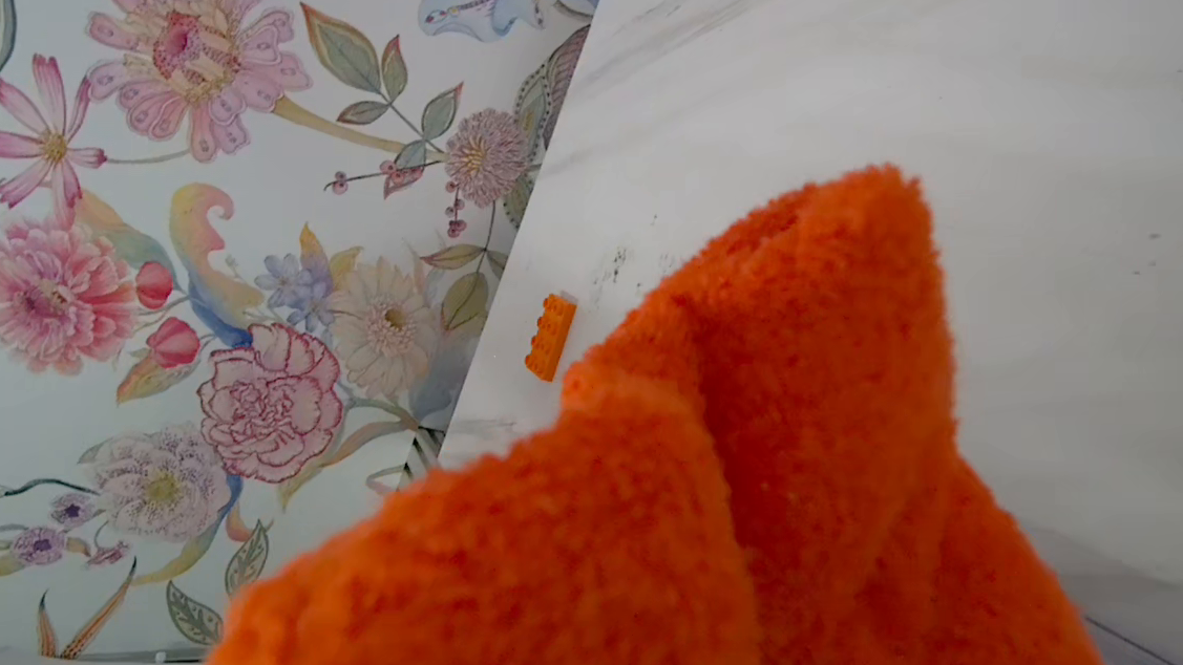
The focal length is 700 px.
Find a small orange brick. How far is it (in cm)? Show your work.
Location: (557, 315)
Edge pixels: (537, 375), (563, 297)
Apparent size = sqrt((563 - 537)^2 + (375 - 297)^2) = 82 px
Physical size ≈ 6.7 cm
Distance from the camera = focal length * physical size / apparent size = 700 * 6.7 / 82 = 57.2 cm
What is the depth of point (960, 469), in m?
0.098
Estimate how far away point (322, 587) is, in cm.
6.1
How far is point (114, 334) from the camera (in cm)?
60.8
